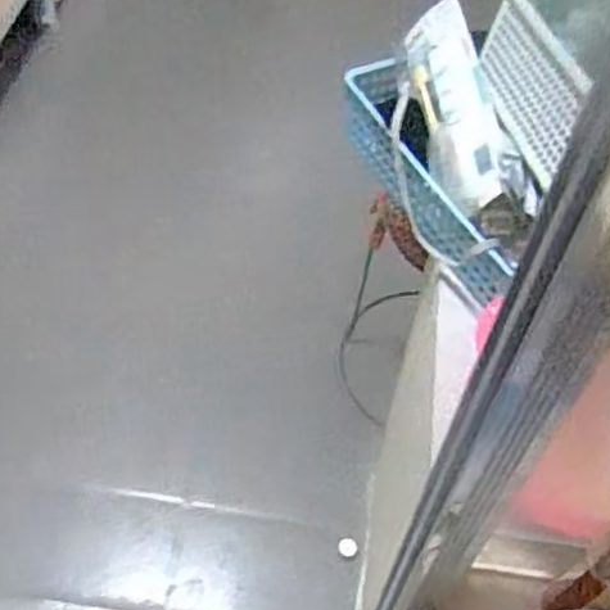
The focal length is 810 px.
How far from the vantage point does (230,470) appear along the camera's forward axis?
1.45m

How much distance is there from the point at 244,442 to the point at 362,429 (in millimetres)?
218

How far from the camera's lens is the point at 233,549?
136.5 cm

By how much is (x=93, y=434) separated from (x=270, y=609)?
18.01 inches

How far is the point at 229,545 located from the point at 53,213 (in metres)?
0.99

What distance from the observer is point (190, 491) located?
1425 mm

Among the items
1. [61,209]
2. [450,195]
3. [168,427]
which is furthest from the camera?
[61,209]

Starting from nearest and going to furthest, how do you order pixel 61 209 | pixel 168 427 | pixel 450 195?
pixel 450 195 < pixel 168 427 < pixel 61 209

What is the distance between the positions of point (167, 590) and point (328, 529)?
11.01 inches

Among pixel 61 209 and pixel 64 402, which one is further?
pixel 61 209

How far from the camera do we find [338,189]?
1.95 m

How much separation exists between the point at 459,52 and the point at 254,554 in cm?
89.7

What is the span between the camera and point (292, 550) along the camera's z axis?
136.2 centimetres

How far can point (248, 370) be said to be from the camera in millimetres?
1596

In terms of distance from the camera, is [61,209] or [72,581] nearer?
[72,581]

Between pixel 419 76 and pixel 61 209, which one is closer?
pixel 419 76

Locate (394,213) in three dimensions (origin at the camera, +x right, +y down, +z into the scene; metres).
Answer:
(0.136, -0.137, 1.218)

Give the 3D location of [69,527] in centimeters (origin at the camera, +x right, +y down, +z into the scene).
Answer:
(-39.3, 37.2, 136.6)

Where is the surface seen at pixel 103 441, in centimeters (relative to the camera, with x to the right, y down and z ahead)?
(-36.6, 24.7, 148.3)

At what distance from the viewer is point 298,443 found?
147.4 cm

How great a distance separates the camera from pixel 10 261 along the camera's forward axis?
6.309ft

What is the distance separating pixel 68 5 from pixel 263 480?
5.608 feet

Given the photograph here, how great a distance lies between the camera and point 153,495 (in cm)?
141.1
